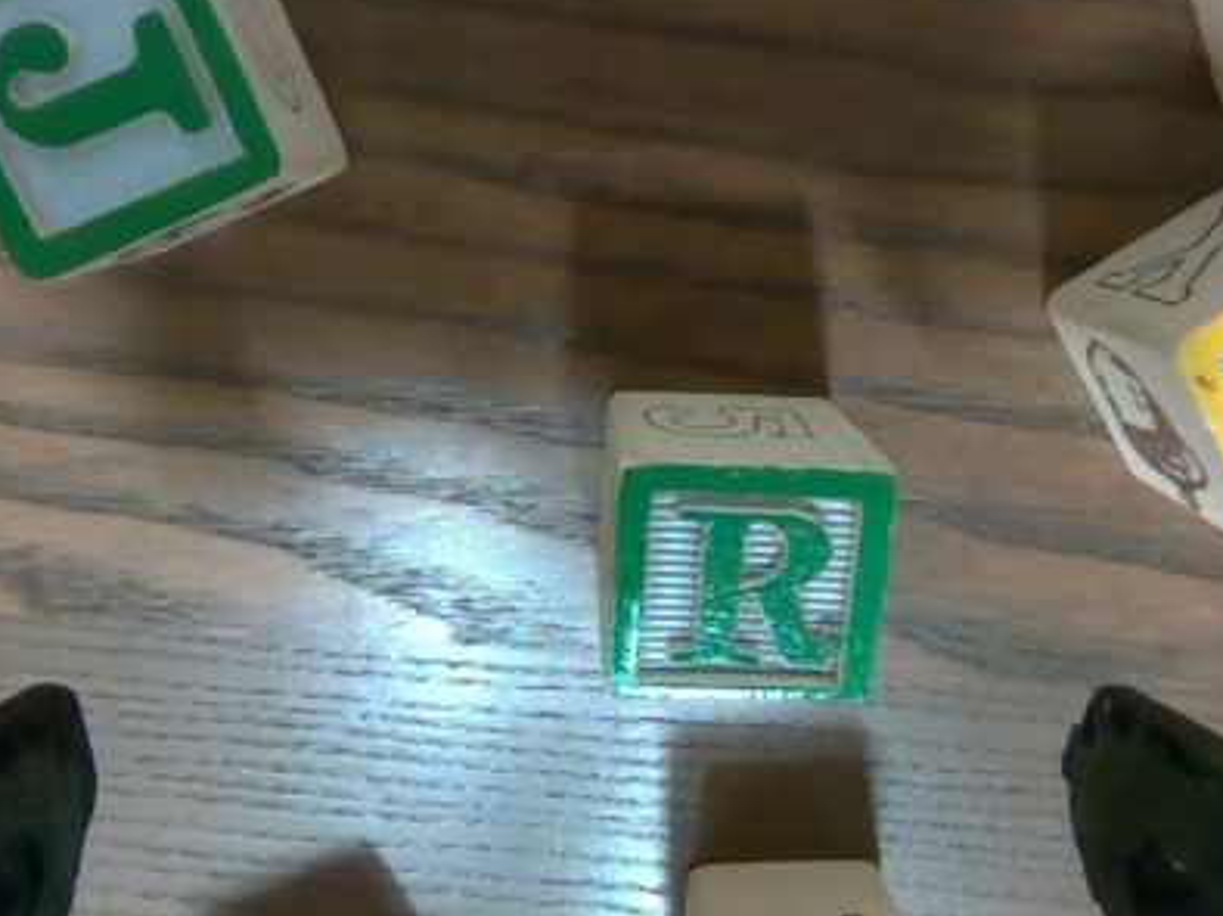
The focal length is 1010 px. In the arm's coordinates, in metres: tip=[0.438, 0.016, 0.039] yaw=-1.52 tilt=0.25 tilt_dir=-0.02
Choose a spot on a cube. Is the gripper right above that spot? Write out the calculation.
Cube: at (746, 523)
Going straight down, the gripper lands at: (559, 563)
Gap right in the picture ≈ 0.020 m
Gap up in the picture ≈ 0.017 m
Picture right, in the arm's axes = (cos(yaw), sin(yaw)) = (cos(-1.52), sin(-1.52)) = (0.051, -0.999)
Picture up, in the arm's axes = (-sin(yaw), cos(yaw)) = (0.999, 0.051)
Move = gap right × picture right + gap up × picture up = 0.020 × (0.051, -0.999) + 0.017 × (0.999, 0.051) = (0.018, -0.019) m
Goal = tip + move = (0.438, 0.016) + (0.018, -0.019) = (0.456, -0.003) m
Length of the move = √(0.018² + (-0.019)²) = 0.026 m
Lined up (within 0.02 m)? 0.026 ≥ 0.02, so no
